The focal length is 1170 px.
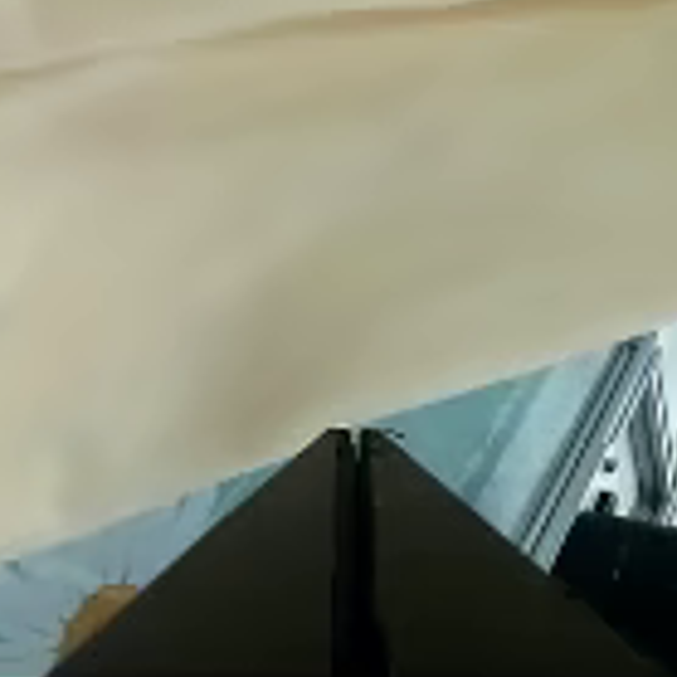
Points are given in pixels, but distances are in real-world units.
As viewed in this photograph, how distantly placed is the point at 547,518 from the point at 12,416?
341 millimetres

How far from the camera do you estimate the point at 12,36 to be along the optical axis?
0.28 meters

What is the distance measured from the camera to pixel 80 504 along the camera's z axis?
0.31 m

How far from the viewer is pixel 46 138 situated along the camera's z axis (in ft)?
0.95

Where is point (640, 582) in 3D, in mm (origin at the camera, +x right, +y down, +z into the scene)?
(139, 112, 539)

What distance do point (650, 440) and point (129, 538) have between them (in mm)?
449

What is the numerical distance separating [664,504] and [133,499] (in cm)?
49.4

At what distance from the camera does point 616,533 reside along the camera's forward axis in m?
0.57

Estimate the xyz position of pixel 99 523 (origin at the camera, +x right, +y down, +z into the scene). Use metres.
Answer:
(-0.065, 0.050, 0.322)

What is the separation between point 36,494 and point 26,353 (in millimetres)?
37

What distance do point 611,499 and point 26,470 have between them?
42.3 cm

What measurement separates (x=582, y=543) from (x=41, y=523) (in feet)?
1.11

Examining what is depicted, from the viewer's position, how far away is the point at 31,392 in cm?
29.6

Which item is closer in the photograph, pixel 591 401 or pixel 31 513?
pixel 31 513

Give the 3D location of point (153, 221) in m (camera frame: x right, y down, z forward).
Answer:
(-0.051, -0.032, 0.321)

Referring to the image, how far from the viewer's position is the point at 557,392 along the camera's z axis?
578mm

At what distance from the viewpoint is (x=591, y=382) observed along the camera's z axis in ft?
2.02

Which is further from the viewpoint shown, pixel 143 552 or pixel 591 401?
pixel 591 401

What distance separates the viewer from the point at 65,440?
1.008 feet

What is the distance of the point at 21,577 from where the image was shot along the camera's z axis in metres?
0.30

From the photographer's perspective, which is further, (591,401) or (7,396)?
(591,401)
